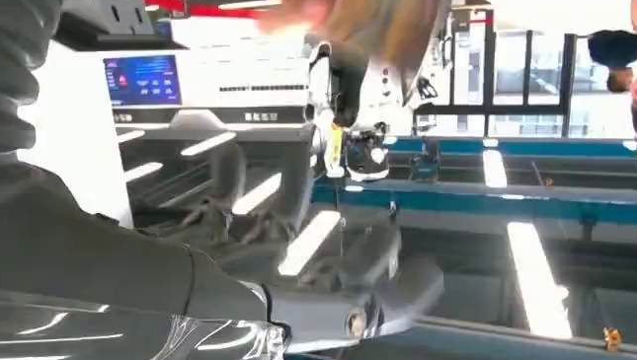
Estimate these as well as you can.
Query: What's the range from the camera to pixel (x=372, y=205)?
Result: It's about 15.4 ft away.
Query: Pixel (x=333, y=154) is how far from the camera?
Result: About 6.8 ft.
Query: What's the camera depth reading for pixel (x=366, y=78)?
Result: About 6.2 ft from the camera.
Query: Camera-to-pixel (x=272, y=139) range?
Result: I'd say 26.3 ft.
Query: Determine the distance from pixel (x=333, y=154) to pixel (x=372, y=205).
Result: Roughly 8.9 ft in a straight line.
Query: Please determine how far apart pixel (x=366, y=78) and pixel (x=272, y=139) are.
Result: Looks like 20.4 ft.
